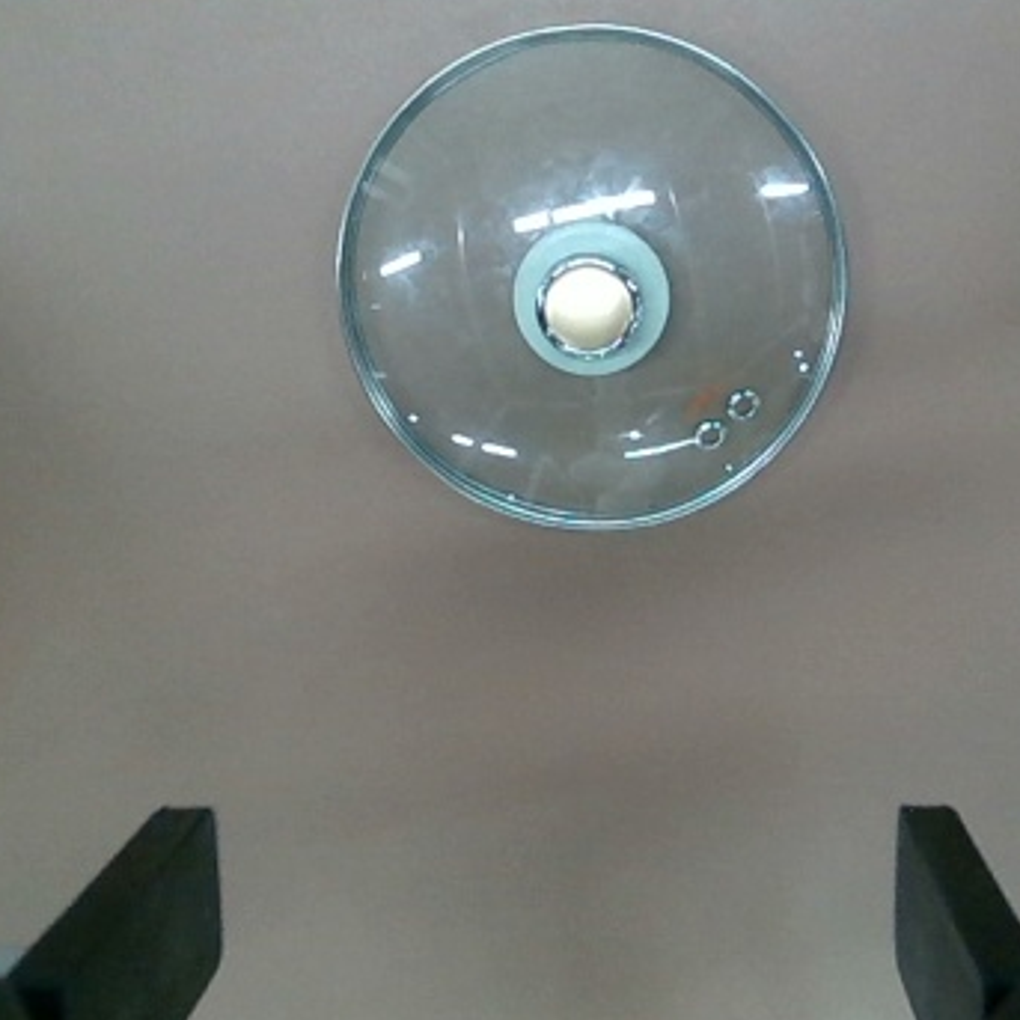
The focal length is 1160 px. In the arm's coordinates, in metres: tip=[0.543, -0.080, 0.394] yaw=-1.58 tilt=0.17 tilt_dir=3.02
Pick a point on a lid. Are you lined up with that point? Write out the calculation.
Lid: pixel (596, 281)
Going straight down, the gripper lands at: (625, 329)
Error right in the image ≈ -0.012 m
Error up in the image ≈ 0.023 m
Image right, in the arm's axes = (cos(yaw), sin(yaw)) = (cos(-1.58), sin(-1.58)) = (-0.009, -1.000)
Image up, in the arm's axes = (-sin(yaw), cos(yaw)) = (1.000, -0.009)
Move = error right × image right + error up × image up = -0.012 × (-0.009, -1.000) + 0.023 × (1.000, -0.009) = (0.023, 0.012) m
Goal = tip + move = (0.543, -0.080) + (0.023, 0.012) = (0.566, -0.068) m
Length of the move = √(0.023² + 0.012²) = 0.026 m
Lined up (within 0.02 m)? 0.026 ≥ 0.02, so no
